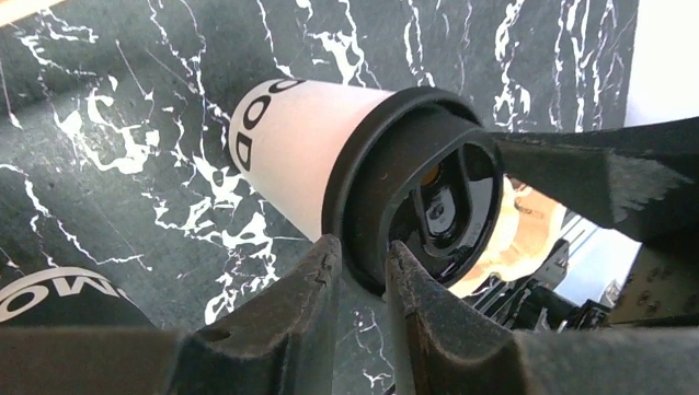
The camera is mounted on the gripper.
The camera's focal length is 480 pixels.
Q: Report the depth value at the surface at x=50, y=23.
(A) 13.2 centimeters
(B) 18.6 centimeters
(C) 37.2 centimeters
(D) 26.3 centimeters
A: (B) 18.6 centimeters
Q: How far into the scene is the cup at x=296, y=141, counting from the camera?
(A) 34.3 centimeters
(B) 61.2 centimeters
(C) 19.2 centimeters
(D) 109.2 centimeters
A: (C) 19.2 centimeters
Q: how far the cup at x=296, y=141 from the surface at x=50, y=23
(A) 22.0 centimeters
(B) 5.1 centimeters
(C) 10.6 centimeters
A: (C) 10.6 centimeters
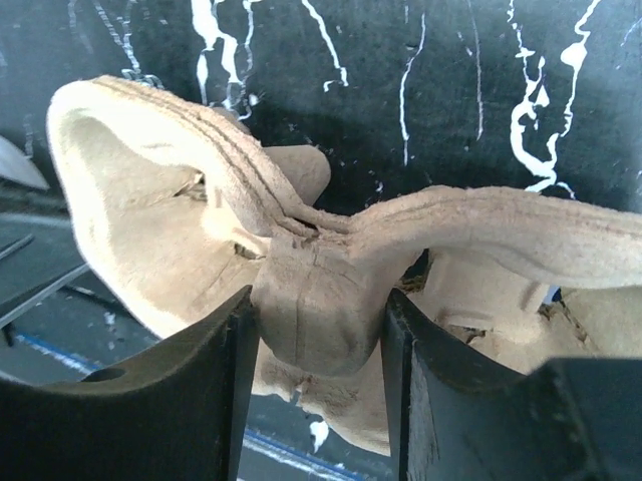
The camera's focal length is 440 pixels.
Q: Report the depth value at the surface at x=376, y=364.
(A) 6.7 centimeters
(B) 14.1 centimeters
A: (B) 14.1 centimeters
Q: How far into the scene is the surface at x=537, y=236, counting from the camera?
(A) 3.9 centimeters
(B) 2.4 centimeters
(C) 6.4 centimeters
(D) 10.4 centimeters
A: (D) 10.4 centimeters
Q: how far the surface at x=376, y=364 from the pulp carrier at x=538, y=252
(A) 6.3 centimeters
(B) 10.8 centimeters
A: (A) 6.3 centimeters
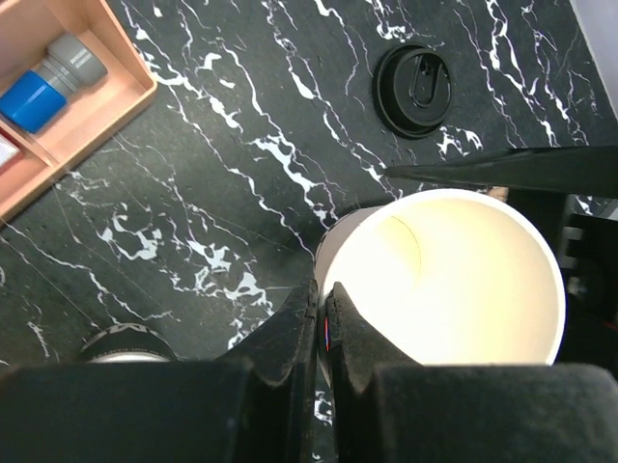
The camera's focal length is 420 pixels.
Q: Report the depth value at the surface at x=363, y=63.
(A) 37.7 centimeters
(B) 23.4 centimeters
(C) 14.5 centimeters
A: (A) 37.7 centimeters
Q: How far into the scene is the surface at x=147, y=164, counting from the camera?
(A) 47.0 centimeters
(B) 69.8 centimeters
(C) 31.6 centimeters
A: (C) 31.6 centimeters
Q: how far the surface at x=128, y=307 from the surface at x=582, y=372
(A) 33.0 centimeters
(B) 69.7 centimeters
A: (A) 33.0 centimeters
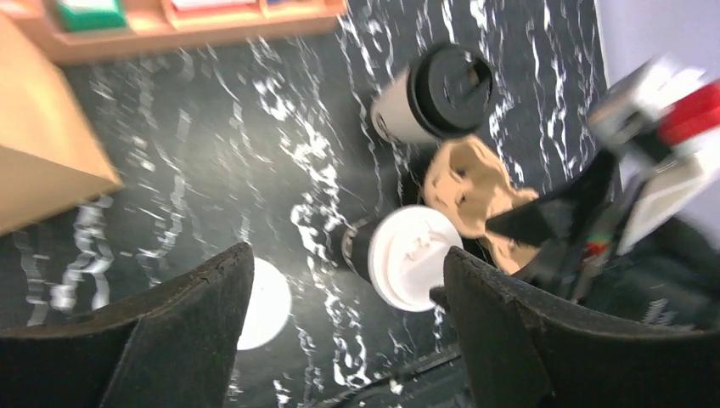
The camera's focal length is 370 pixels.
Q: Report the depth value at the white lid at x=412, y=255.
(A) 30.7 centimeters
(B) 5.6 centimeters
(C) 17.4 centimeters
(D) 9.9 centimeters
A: (A) 30.7 centimeters
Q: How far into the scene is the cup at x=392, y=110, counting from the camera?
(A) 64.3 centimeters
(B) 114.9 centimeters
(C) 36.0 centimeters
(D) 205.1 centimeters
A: (C) 36.0 centimeters
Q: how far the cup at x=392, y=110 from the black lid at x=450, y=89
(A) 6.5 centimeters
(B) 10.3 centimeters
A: (A) 6.5 centimeters
